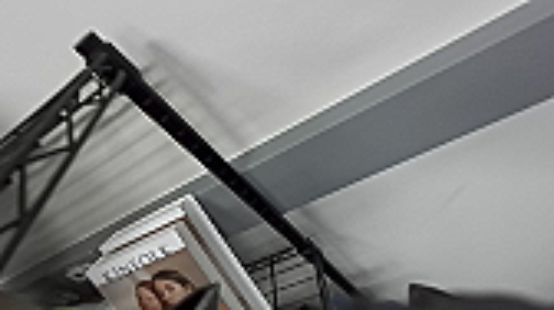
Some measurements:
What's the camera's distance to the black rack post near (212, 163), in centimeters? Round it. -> 36 cm.
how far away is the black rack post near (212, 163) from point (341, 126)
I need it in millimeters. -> 171 mm.
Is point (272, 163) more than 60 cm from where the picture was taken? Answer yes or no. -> No.
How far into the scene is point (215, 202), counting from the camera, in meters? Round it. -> 0.44 m.
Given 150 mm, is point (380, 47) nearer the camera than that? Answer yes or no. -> No.
